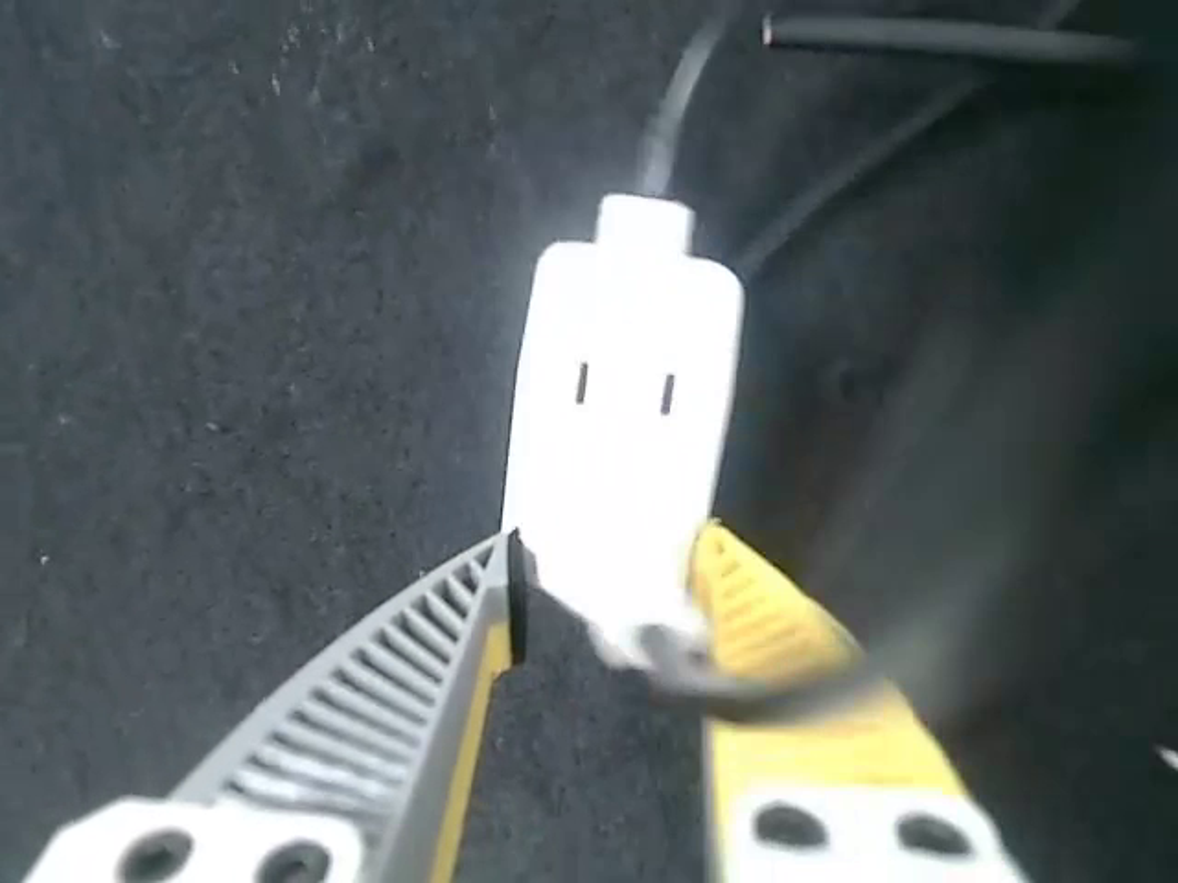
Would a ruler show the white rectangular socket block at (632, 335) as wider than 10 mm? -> Yes
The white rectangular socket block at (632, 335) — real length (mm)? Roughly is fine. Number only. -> 59
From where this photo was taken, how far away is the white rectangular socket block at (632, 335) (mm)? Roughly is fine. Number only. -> 112
